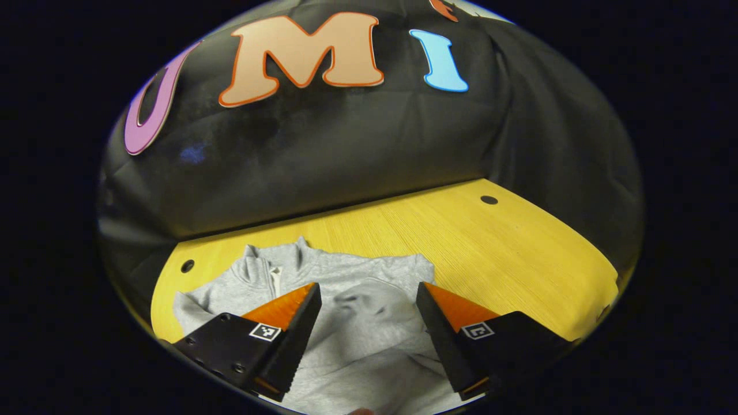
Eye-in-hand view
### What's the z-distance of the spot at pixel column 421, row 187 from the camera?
19.9in

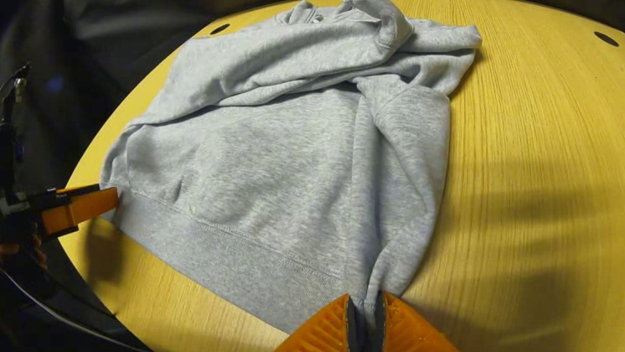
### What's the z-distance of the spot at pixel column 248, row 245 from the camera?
7.5in

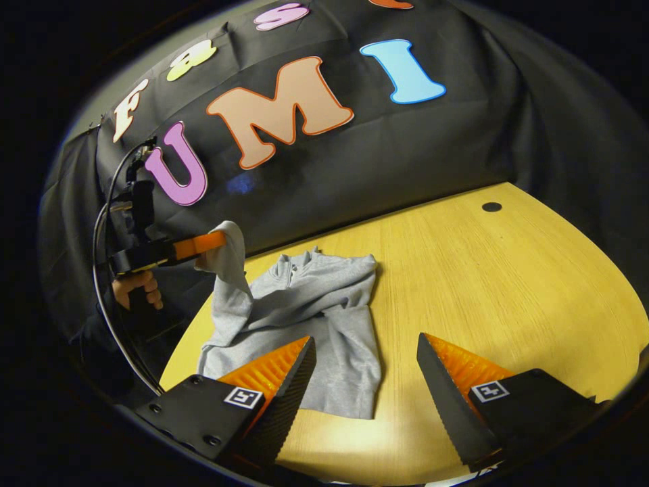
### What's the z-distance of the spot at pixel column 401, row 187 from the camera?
24.1in

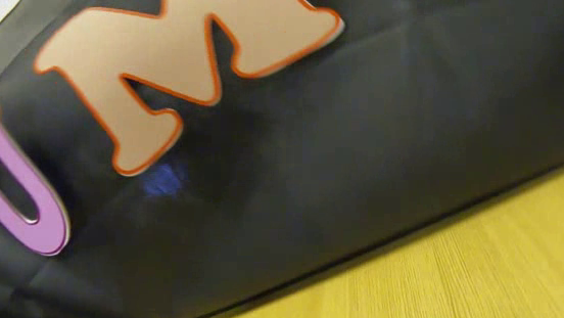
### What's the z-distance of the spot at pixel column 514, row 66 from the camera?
12.0in

